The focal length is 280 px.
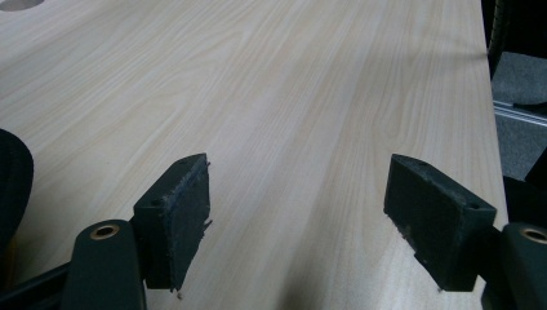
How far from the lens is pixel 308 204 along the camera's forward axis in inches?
6.39

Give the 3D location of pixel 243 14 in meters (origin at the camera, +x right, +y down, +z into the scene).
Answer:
(-0.033, -0.158, 0.314)

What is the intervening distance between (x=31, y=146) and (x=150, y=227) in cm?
18.4

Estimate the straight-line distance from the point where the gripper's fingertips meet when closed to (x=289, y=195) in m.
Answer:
0.057

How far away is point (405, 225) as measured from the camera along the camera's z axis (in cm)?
9.2

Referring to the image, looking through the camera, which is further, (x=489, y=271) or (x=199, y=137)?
(x=199, y=137)

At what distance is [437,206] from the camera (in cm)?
7.7

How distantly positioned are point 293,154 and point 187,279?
9.7cm

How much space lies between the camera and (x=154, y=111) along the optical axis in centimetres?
21.3

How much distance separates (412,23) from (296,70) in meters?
0.157

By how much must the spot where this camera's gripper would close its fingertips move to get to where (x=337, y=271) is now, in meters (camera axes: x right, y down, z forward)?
(0.022, 0.052, 0.026)

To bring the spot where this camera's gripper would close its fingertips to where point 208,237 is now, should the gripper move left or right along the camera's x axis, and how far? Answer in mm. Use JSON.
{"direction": "left", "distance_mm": 45}

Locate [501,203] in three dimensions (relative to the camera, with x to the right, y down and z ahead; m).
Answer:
(0.134, 0.029, 0.162)

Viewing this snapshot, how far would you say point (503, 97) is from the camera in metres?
1.274

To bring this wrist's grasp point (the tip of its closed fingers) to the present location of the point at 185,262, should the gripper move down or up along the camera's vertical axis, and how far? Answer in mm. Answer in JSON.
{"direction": "down", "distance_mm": 24}

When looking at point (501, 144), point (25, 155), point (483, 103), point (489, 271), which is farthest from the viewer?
point (501, 144)

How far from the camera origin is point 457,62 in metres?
0.254

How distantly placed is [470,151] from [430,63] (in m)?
0.105

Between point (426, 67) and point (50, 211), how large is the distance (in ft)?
0.991

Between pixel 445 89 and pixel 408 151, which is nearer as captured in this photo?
pixel 408 151

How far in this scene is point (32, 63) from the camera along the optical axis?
9.94 inches

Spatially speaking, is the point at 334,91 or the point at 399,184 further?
the point at 334,91

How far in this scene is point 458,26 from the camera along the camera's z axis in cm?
29.7

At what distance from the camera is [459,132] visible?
0.652 ft

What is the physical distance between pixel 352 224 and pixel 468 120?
0.131 meters

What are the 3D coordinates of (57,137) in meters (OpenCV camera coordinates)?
(-0.152, -0.012, 0.196)

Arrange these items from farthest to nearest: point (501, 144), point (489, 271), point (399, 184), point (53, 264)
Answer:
point (501, 144) > point (53, 264) > point (399, 184) > point (489, 271)
